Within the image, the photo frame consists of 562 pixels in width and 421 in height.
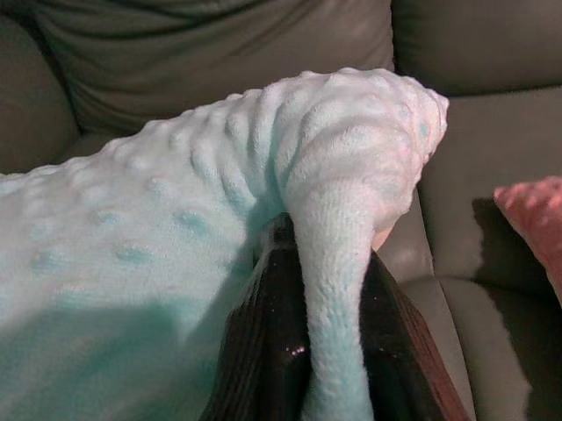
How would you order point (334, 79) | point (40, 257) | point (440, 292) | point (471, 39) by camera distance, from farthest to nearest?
point (471, 39), point (440, 292), point (334, 79), point (40, 257)

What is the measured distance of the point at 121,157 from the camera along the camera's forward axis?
14.4cm

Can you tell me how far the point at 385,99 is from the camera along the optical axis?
0.421 ft

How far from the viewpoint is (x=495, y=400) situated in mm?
249

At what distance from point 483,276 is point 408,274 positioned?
2.50 inches

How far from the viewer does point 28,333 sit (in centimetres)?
8.6

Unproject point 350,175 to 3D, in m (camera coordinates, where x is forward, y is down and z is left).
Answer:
(0.078, -0.007, -0.015)

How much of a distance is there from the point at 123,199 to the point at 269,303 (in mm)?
80

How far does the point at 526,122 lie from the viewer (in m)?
0.423

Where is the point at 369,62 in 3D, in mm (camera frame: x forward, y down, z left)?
(482, -197, -115)

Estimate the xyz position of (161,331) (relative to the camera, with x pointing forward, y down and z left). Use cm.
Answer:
(8.7, 3.0, 3.0)

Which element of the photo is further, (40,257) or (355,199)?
(40,257)

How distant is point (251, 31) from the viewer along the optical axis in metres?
0.435

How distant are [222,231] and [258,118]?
45 millimetres

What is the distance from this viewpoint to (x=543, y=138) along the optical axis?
0.400 m

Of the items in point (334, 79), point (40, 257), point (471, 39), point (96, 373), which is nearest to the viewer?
point (96, 373)

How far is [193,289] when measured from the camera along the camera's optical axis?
0.313ft

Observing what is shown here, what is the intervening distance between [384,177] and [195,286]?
57 mm

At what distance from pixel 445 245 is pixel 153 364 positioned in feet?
1.060

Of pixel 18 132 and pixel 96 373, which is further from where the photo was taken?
pixel 18 132

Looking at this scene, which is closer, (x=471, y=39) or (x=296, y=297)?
(x=296, y=297)

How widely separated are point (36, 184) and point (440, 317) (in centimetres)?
30.9

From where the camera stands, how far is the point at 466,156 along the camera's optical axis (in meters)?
0.408
